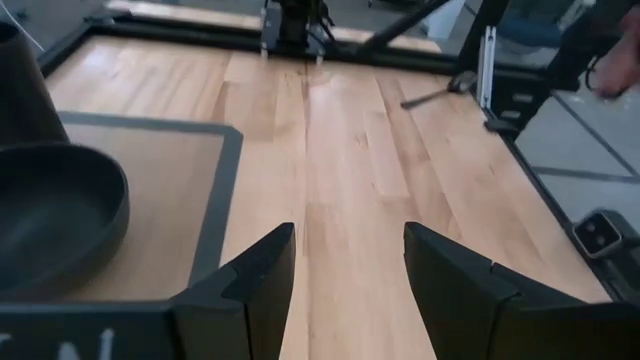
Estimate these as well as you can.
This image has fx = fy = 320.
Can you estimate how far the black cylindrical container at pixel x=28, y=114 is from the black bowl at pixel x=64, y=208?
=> 11.7 centimeters
